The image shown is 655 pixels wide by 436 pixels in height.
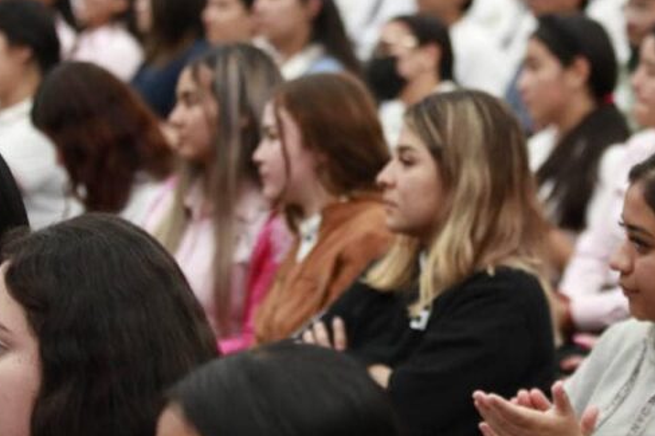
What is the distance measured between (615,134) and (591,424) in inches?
114

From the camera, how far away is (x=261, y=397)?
209 centimetres

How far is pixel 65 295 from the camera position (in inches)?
102

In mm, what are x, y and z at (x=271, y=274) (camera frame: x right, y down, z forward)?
(-149, 151, 5014)

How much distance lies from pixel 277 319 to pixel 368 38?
5184 mm

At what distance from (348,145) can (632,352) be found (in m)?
1.42

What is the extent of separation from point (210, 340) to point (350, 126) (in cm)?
217

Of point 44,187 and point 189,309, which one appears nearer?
point 189,309

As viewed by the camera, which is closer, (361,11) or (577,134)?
(577,134)

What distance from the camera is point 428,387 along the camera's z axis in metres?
3.88

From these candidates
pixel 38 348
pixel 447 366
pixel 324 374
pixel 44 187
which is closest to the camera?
pixel 324 374

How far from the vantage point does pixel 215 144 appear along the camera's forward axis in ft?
17.2

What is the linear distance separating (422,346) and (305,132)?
96 cm

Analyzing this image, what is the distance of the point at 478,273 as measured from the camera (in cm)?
400

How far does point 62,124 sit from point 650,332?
8.32ft

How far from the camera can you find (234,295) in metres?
5.17

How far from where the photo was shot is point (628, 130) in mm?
5752

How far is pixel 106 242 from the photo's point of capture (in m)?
2.64

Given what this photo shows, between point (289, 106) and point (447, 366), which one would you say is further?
point (289, 106)

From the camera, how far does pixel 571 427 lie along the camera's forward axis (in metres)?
2.88

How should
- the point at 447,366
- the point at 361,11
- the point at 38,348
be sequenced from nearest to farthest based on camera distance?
1. the point at 38,348
2. the point at 447,366
3. the point at 361,11

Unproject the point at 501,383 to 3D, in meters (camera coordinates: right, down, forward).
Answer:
(0.37, 0.35, 3.90)

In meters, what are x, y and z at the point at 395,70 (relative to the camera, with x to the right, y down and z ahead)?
(0.24, -0.51, 6.43)
